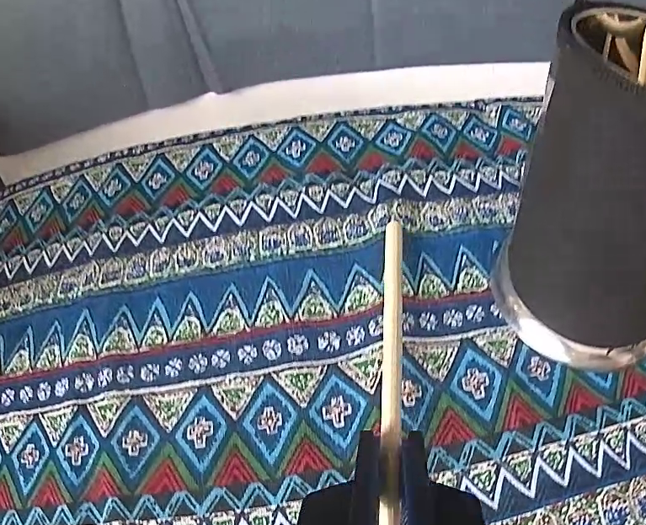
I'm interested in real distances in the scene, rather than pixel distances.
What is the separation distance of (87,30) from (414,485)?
0.441 meters

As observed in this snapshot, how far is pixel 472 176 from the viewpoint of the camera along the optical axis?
14.12 inches

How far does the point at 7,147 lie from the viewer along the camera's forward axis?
1.492 feet

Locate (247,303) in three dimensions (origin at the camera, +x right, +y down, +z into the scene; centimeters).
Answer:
(-4.5, 2.4, 30.2)

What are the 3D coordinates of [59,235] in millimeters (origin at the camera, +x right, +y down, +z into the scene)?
(-202, -25, 361)

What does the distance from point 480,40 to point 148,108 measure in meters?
0.311

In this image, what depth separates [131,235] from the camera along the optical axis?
0.351 m

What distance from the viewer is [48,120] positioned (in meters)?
0.443

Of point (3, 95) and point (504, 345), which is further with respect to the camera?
point (3, 95)

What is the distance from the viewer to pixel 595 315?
0.231 metres

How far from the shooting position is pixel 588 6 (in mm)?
197

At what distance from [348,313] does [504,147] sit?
19.4 centimetres

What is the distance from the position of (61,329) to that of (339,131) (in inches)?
9.71

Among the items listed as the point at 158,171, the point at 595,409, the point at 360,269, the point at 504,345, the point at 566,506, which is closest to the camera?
the point at 566,506

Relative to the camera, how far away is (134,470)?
0.239 metres

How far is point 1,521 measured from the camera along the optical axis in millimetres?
222

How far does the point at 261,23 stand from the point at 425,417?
340mm

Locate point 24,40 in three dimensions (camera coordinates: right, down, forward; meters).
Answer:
(-0.268, -0.201, 0.375)

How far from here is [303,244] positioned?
32.8cm

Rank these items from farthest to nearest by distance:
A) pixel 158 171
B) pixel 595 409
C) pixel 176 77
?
pixel 176 77 → pixel 158 171 → pixel 595 409

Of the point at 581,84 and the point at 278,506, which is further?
the point at 278,506

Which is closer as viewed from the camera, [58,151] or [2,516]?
[2,516]

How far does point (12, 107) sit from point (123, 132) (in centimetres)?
12.2
